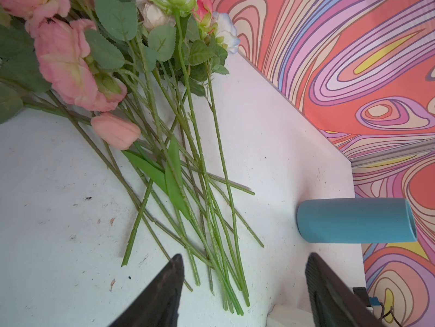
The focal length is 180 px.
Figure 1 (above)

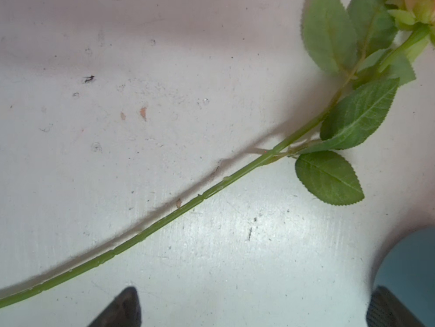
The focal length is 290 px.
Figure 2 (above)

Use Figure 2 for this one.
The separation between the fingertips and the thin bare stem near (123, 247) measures 0.14 m.
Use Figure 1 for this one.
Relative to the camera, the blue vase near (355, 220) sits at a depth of 0.36 m.
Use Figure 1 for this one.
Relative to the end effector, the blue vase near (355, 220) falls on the right.
